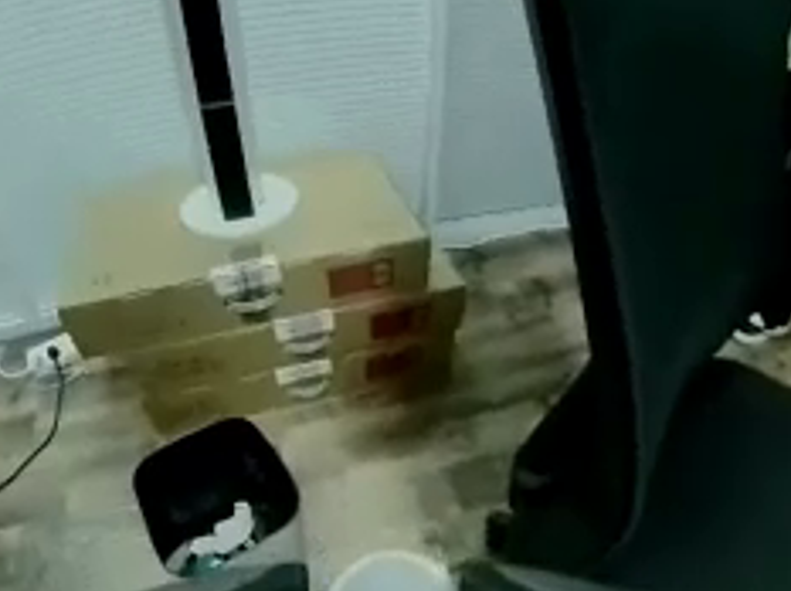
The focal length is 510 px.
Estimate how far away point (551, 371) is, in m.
1.221
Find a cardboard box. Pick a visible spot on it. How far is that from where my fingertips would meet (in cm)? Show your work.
Where the fingertips would meet: at (351, 560), depth: about 10.7 cm
Cardboard box: at (147, 280), depth: about 86.6 cm
Ahead = object depth - fingertip depth = 86.6 - 10.7 = 75.9 cm
Right of the fingertips: about -41.3 cm
Down from the fingertips: about -12.1 cm
Total distance = sqrt(ahead^2 + right^2 + down^2) = sqrt(75.9^2 + (-41.3)^2 + (-12.1)^2) = 87.3 cm
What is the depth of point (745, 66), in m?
0.336
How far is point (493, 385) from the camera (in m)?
1.194
